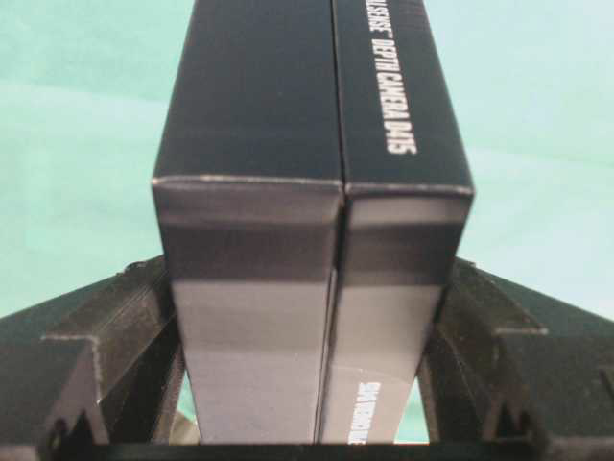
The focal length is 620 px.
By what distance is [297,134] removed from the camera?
106 millimetres

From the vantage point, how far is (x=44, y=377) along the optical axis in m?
0.081

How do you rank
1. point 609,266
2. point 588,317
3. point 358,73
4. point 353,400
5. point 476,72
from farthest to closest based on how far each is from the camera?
point 609,266 > point 476,72 > point 353,400 > point 358,73 > point 588,317

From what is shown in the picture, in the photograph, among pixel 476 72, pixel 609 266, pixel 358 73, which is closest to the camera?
pixel 358 73

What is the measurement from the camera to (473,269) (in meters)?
0.124

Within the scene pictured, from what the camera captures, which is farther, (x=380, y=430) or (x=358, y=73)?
(x=380, y=430)

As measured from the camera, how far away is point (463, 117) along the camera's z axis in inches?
16.20

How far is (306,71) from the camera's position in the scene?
0.395ft

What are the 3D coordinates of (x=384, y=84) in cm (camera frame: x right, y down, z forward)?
(1.5, -2.9, 11.8)

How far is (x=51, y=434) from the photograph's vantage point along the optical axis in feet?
0.264

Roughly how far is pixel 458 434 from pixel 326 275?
0.038m

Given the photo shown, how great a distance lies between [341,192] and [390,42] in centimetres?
4.5

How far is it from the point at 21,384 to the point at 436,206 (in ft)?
0.219

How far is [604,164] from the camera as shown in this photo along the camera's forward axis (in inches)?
16.67

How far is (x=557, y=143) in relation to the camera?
41.8cm

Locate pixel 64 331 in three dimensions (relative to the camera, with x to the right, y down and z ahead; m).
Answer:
(-0.036, 0.014, 0.095)

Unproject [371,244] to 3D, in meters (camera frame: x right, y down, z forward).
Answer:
(0.012, 0.001, 0.108)

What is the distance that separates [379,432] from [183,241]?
7.4 cm

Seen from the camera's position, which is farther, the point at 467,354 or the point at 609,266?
the point at 609,266

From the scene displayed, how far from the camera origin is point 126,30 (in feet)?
1.279

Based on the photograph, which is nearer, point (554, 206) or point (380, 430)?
point (380, 430)

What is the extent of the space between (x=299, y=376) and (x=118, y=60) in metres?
0.319
